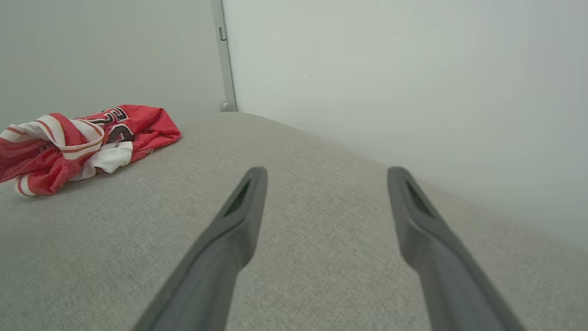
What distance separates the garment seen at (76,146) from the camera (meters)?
about 0.396 m
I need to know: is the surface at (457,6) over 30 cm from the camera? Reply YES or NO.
YES
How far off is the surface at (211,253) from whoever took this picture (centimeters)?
about 7.8 cm
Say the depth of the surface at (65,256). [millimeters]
about 305 mm
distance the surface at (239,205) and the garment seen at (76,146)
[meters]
about 0.396 m
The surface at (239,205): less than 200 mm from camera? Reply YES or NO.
YES
